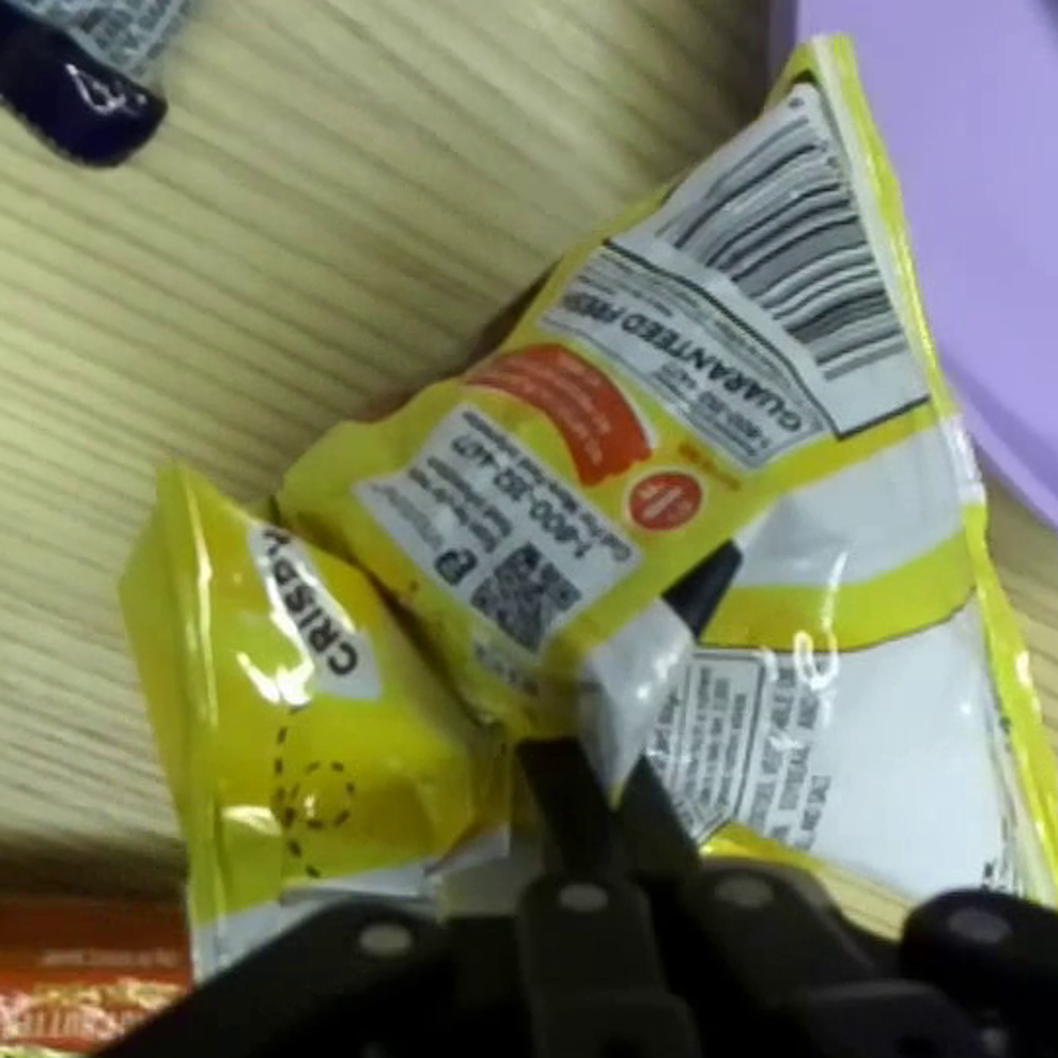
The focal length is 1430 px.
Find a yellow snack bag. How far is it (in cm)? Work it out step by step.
Location: (696, 378)
Endpoints: (431, 648), (887, 192)
Size in the image = sqrt((887 - 431)^2 + (648 - 192)^2) = 645 px
Actual size ≈ 6.9 cm
Distance = focal length * actual size / size in the image = 1430 * 6.9 / 645 = 15.3 cm
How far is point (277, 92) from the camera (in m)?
0.22
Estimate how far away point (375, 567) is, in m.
0.17
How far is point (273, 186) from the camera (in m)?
0.23
